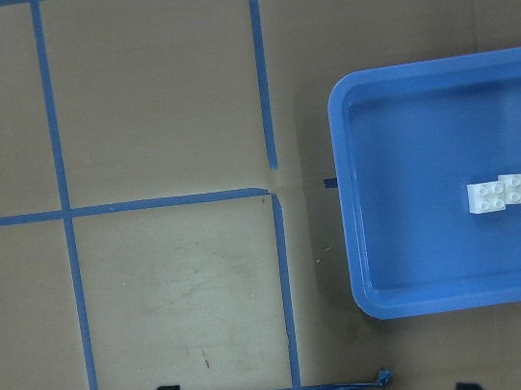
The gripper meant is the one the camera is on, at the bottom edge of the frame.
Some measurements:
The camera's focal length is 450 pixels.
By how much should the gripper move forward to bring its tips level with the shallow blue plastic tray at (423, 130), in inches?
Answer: About 13.8 inches.
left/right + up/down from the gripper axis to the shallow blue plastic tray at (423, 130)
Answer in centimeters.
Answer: Shift 14.0 centimeters right and 13.1 centimeters up.
